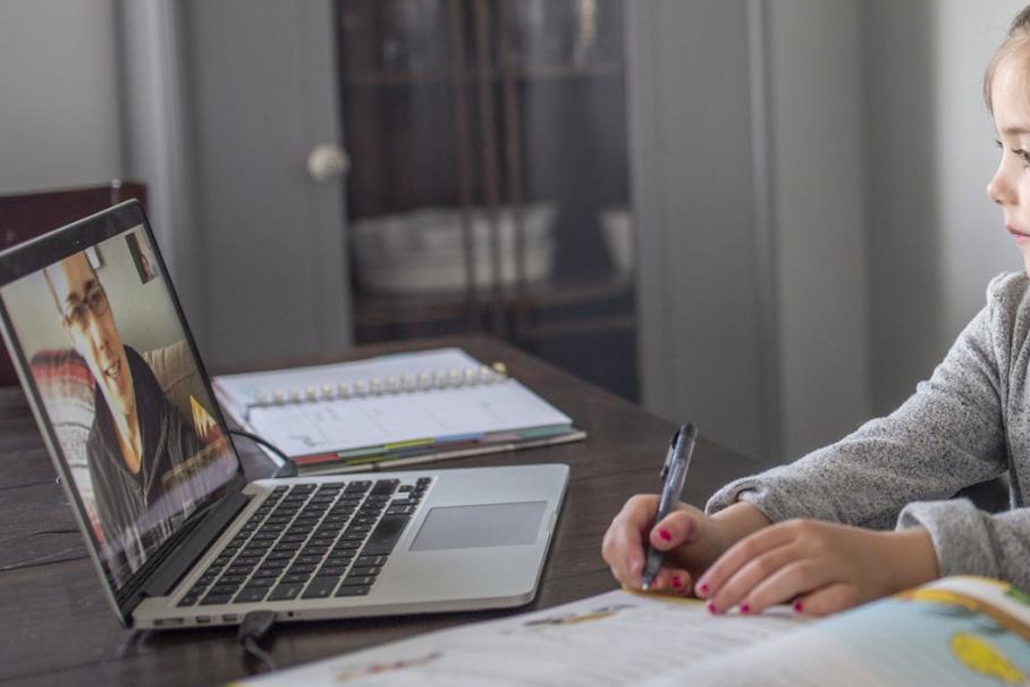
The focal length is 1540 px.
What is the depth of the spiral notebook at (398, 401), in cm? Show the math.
Endpoints: (213, 380), (584, 434)
True span ≈ 37.1 cm
Span in the image = √((584 − 213)² + (434 − 380)²) = 375 px
Depth = focal length × true span ÷ span in the image = 1540 × 37.1 ÷ 375 = 152.4 cm
